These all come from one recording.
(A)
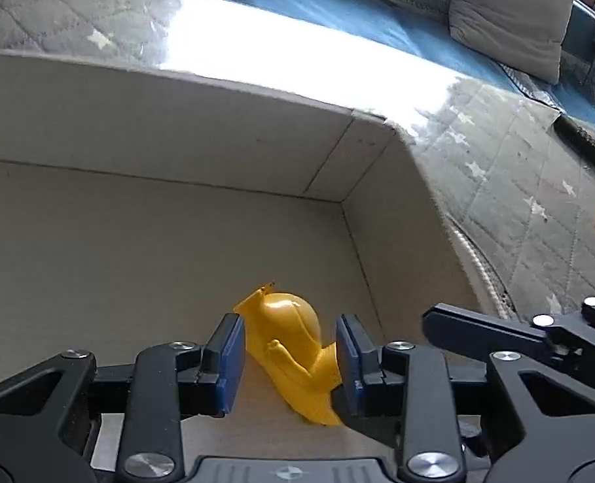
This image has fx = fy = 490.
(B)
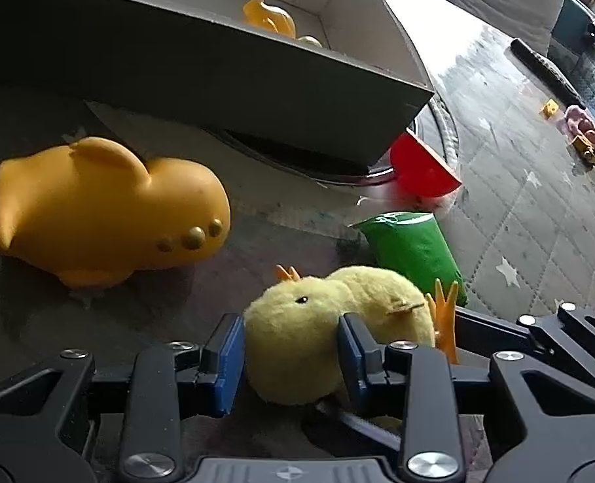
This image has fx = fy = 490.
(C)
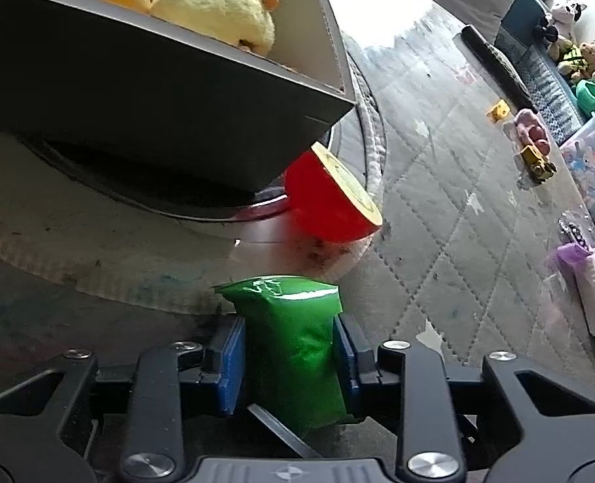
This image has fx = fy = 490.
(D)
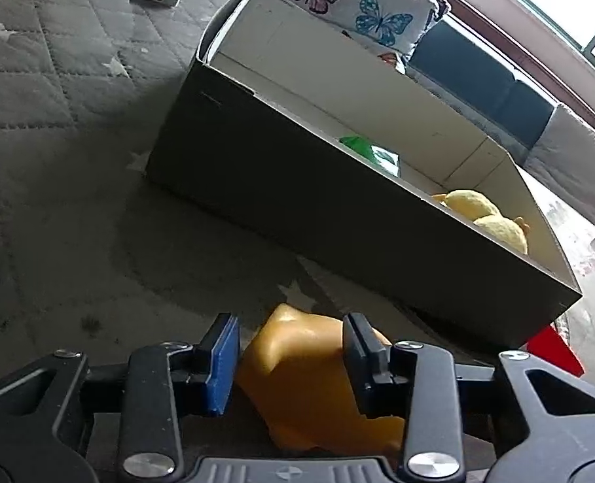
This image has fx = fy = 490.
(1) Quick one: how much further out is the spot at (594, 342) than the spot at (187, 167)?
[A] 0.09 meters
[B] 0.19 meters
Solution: B
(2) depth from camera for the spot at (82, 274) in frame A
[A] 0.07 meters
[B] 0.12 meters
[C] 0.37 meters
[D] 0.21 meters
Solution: D
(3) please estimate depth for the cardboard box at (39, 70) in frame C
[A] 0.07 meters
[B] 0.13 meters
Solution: B
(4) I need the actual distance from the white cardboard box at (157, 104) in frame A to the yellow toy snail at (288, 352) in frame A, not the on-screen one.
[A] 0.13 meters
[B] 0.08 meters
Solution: A
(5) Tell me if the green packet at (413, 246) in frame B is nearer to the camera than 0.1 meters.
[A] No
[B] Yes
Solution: A
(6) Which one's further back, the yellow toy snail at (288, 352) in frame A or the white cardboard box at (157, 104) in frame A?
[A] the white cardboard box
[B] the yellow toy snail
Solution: A
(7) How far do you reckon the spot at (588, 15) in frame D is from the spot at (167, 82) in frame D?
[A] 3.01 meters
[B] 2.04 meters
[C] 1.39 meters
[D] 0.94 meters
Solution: A
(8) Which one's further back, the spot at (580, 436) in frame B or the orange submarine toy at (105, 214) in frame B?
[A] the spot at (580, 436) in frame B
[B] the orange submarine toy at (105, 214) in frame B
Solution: B
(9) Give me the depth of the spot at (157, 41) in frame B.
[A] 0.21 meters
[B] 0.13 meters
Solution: A
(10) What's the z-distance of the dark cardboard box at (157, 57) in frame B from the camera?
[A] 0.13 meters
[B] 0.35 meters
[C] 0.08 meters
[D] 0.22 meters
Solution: D
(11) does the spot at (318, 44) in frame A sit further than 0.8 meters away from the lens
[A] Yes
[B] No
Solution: B
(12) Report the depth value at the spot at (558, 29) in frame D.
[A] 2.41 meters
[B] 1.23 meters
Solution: A
